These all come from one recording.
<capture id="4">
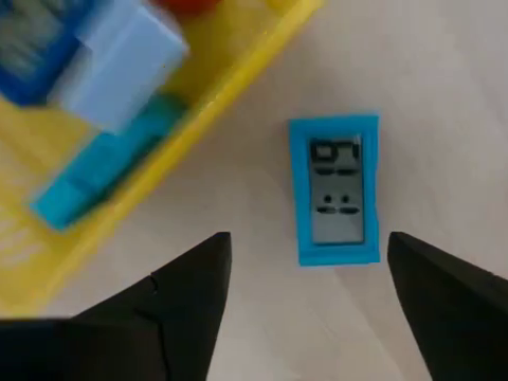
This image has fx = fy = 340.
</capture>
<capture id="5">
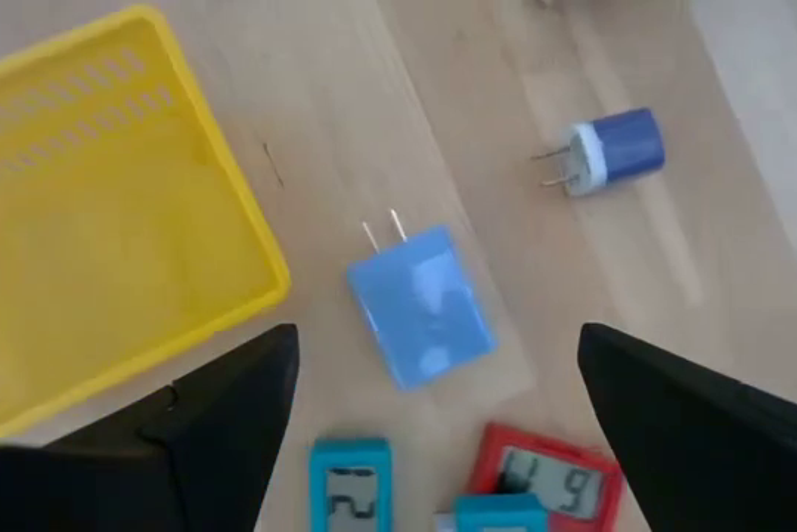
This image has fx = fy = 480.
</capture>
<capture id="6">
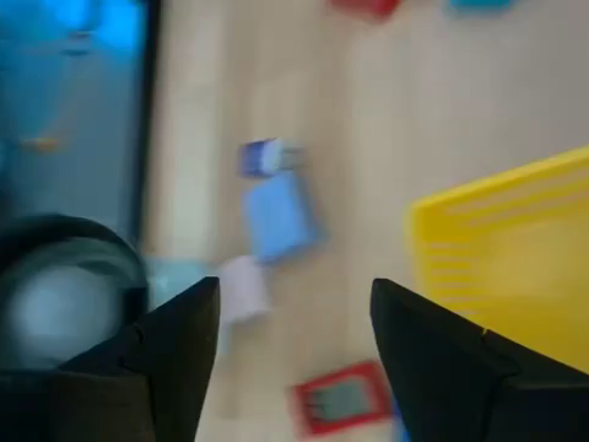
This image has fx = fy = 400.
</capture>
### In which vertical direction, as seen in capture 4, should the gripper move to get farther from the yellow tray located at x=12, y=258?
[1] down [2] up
2

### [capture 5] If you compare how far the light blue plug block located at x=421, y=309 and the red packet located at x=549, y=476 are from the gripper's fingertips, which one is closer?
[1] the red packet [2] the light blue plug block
2

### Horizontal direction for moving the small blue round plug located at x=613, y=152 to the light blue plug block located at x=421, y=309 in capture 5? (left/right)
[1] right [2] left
2

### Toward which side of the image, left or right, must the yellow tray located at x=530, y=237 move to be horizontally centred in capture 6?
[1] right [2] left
2

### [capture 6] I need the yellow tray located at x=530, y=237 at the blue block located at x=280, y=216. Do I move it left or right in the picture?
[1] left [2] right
1

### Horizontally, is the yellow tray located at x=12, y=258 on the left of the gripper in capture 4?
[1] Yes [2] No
1

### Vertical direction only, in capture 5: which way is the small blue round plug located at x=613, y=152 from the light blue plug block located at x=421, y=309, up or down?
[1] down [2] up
2

